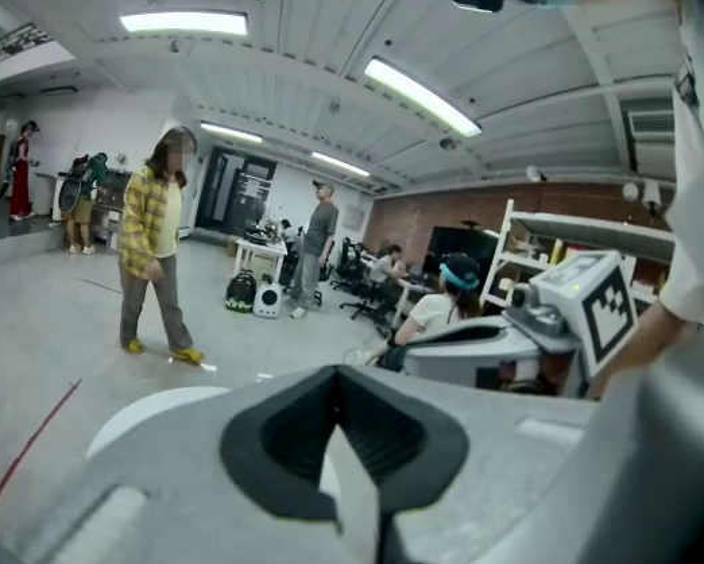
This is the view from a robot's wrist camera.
Weighing point (x=157, y=192) against point (x=410, y=91) for camera distance, the nearer is point (x=157, y=192).
The photo places point (x=208, y=232) at a depth of 4.34 m.
For point (x=417, y=185) versus point (x=390, y=293), closer to the camera is point (x=390, y=293).
The distance between the camera and point (x=283, y=278) comes out to 3.36 m.
The distance between the lens and point (x=457, y=207) is 3.24 m.
The straight-line distance between point (x=390, y=293) and point (x=208, y=232) is 4.64 m.
